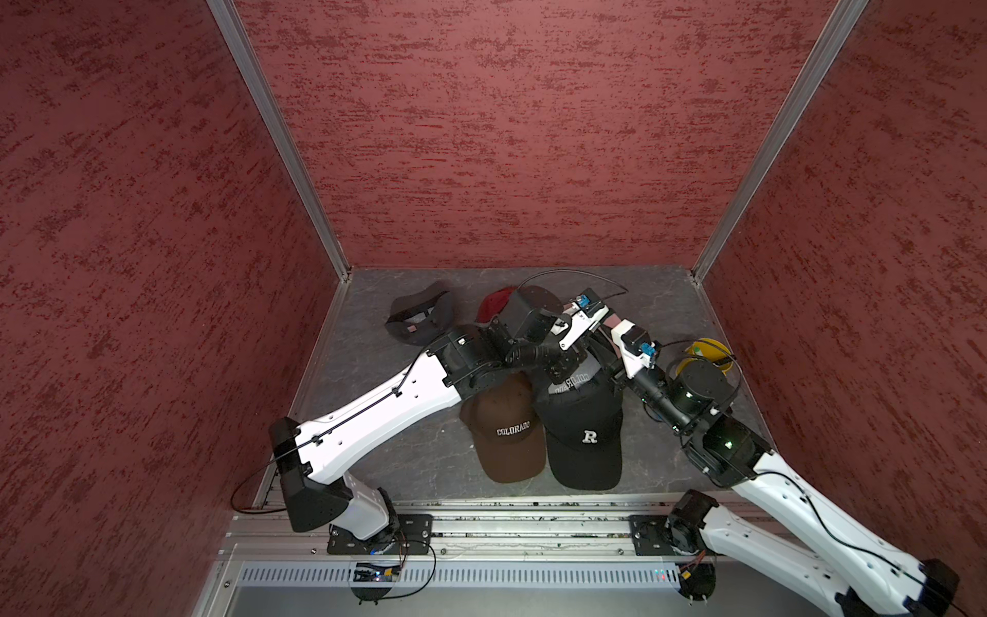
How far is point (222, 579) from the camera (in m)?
0.708
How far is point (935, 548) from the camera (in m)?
0.583
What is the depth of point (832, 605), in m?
0.474
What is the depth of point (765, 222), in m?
0.968
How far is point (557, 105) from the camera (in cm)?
85.2
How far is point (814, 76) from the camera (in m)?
0.795
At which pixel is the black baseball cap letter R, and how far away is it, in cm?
(589, 454), 84.8 cm
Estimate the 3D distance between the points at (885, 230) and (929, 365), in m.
0.241
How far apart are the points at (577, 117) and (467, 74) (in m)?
0.268
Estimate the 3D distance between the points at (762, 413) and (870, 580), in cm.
62.3
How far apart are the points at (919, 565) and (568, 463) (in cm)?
54.0
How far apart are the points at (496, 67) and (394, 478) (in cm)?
92.3
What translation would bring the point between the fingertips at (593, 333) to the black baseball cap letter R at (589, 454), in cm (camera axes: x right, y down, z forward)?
3.4, 29.0, 18.8
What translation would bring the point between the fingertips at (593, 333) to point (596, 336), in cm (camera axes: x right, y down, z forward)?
-0.2, 0.3, -2.5
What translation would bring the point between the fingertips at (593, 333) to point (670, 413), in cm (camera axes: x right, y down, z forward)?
8.6, 10.9, -11.1
